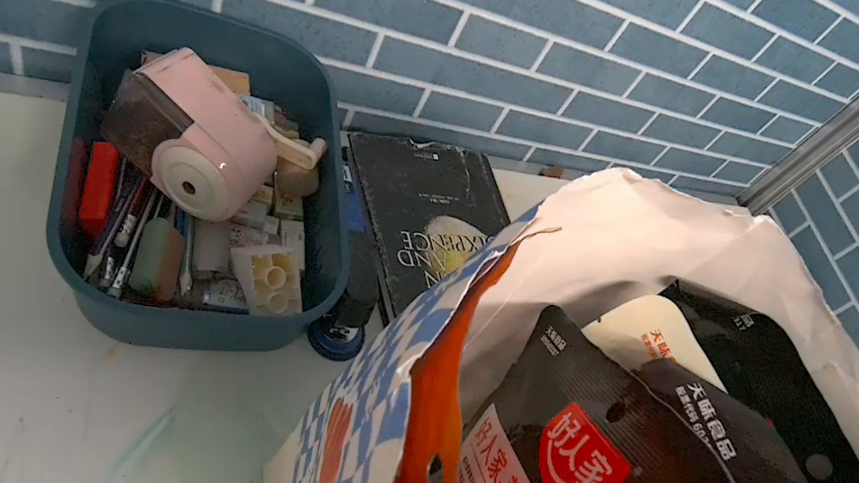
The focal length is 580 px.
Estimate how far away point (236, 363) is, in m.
0.388
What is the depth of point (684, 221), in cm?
21.9
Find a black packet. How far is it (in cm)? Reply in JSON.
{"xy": [748, 347], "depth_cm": 23.8}
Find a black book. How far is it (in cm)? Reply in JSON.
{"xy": [433, 200], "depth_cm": 51.3}
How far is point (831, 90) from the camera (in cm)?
71.2
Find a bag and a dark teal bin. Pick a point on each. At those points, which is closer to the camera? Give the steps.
Bag: at (616, 236), depth ≈ 20.9 cm
Dark teal bin: at (129, 25), depth ≈ 40.7 cm
Comparison: 20.9 < 40.7
Answer: bag
